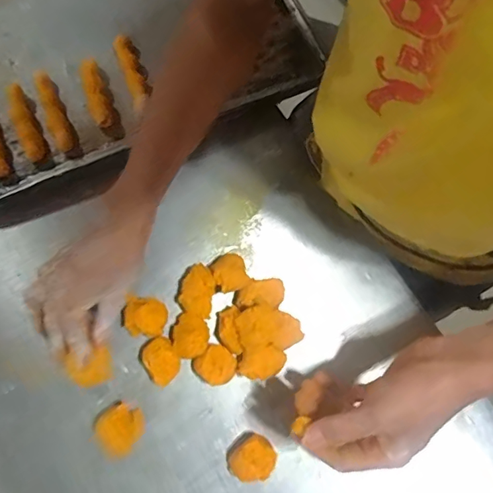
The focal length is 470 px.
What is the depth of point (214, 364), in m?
0.458
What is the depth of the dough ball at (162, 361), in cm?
47.3
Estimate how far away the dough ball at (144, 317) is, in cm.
48.5
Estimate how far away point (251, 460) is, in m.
0.432
